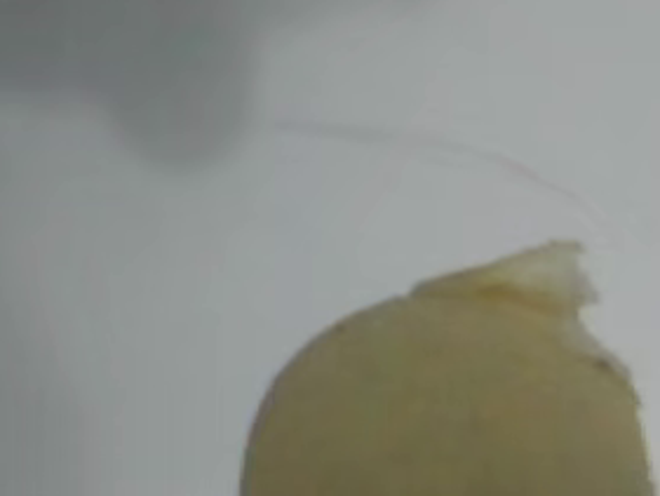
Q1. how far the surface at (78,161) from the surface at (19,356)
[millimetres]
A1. 55 millimetres

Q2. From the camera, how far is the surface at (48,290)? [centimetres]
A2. 33.6 centimetres

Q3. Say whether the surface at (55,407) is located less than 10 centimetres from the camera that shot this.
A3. no

